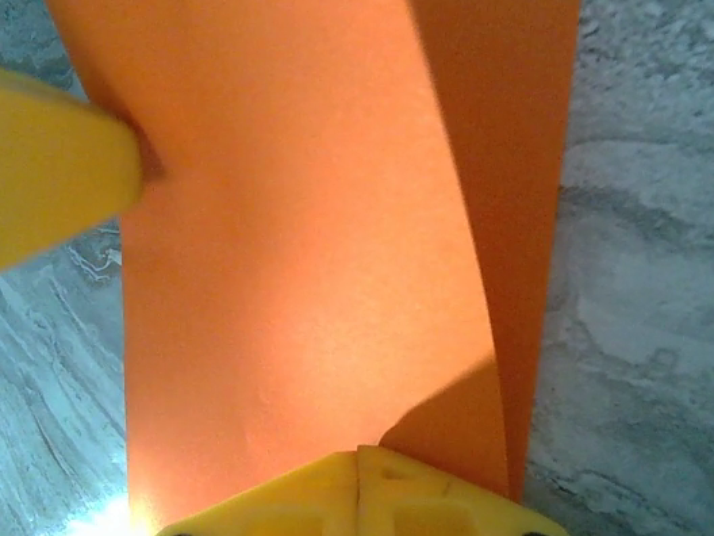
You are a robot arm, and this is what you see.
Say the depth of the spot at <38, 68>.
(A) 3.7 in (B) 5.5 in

B

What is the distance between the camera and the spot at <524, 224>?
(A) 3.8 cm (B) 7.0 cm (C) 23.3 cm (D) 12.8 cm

B

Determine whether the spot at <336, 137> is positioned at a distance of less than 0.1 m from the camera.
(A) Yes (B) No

A

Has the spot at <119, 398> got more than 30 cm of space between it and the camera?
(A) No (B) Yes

A

